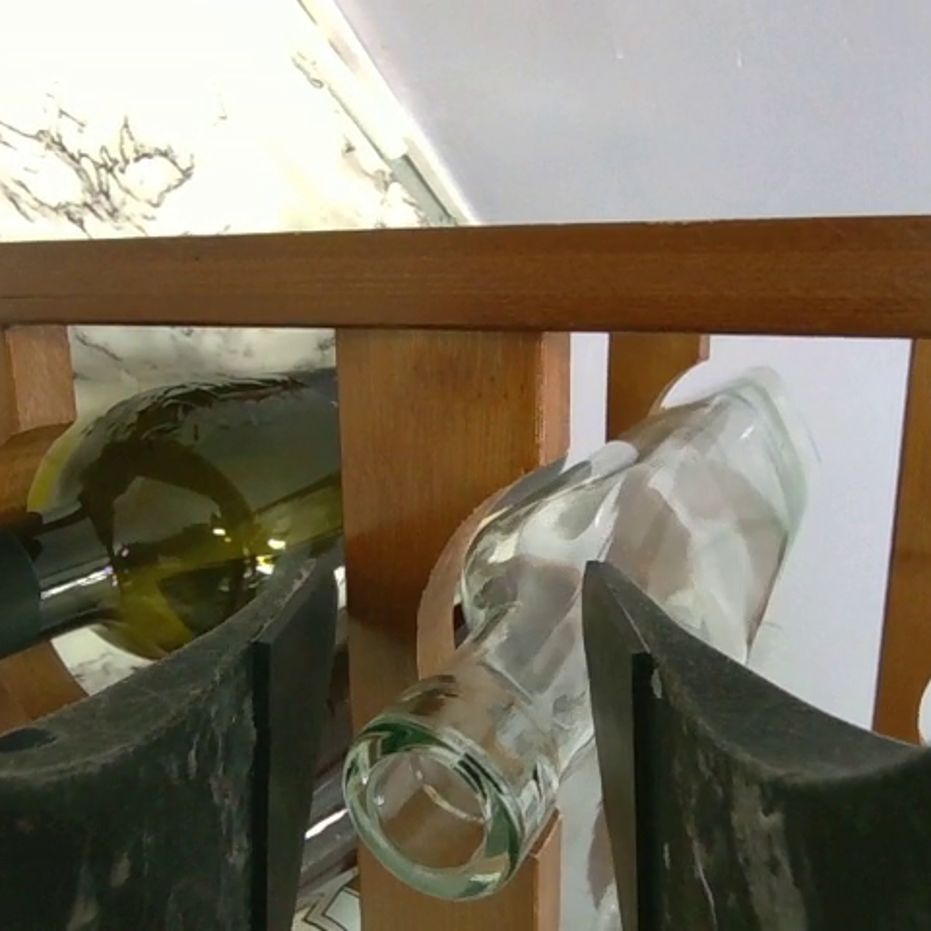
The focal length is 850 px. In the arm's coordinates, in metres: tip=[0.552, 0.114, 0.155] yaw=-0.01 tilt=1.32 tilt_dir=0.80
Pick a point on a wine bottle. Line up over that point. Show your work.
Wine bottle: pixel (187, 485)
Where the gripper would land: (461, 577)
Gap right in the picture ≈ 0.026 m (as if seen from straight overhead; perspective puts the point's pixel left of the landing spot)
Gap up in the picture ≈ 0.010 m
Picture right, in the arm's axes = (cos(yaw), sin(yaw)) = (cos(-0.01), sin(-0.01)) = (1.000, -0.010)
Picture up, in the arm's axes = (-sin(yaw), cos(yaw)) = (0.010, 1.000)
Move = gap right · picture right + gap up · picture up = 0.026 · (1.000, -0.010) + 0.010 · (0.010, 1.000) = (0.026, 0.010) m
Goal = tip + move = (0.552, 0.114) + (0.026, 0.010) = (0.578, 0.124) m
Length of the move = √(0.026² + 0.010²) = 0.028 m
Lined up to begin with (within 0.02 m)? 0.028 ≥ 0.02, so no
